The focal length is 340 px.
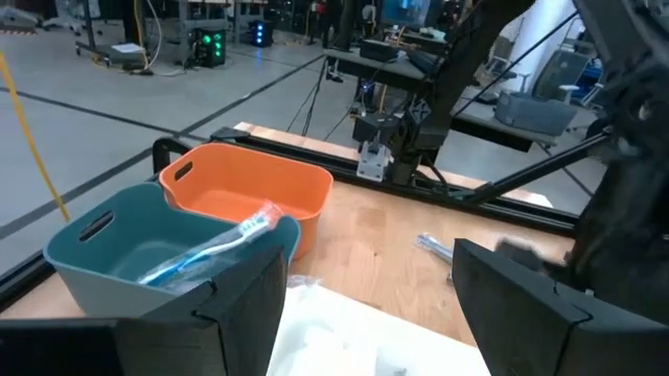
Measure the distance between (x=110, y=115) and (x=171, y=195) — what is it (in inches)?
108.77

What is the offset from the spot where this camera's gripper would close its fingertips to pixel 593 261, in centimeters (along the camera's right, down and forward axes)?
(21.2, 4.2, 18.2)

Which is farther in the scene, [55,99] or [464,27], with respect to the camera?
[55,99]

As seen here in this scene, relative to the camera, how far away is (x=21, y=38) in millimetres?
3814

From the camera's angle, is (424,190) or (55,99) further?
(55,99)

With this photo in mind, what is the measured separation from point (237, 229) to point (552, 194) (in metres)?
3.229

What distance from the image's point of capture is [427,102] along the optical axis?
562mm

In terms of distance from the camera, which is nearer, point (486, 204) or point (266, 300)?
point (266, 300)

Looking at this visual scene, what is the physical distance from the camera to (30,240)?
4.677ft

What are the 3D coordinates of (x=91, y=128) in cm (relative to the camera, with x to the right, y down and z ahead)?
(-172.8, -44.2, 235.7)

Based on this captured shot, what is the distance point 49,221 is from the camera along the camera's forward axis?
5.027ft

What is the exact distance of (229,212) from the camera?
0.491 meters

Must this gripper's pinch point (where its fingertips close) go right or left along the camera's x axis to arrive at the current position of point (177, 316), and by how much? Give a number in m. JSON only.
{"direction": "left", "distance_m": 0.038}

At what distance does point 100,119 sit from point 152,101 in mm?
545

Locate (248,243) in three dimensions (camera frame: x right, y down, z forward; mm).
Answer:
(-98, 57, 374)

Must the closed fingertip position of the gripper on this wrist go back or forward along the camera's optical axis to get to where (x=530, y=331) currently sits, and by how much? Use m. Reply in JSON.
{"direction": "back", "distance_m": 0.041}

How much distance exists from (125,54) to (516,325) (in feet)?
14.429

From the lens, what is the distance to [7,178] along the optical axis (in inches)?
68.56

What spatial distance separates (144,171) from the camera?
79.87 inches

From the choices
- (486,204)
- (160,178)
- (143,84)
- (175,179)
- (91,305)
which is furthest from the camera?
(143,84)

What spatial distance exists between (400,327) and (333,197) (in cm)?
33.6

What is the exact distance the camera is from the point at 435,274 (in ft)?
1.526

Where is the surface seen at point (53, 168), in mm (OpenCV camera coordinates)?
(-1596, -131, 1886)

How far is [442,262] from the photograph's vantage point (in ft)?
1.604

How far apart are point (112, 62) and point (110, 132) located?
1694 millimetres

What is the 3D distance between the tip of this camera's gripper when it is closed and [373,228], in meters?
0.428

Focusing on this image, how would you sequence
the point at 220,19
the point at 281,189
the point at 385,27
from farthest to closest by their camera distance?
1. the point at 220,19
2. the point at 385,27
3. the point at 281,189
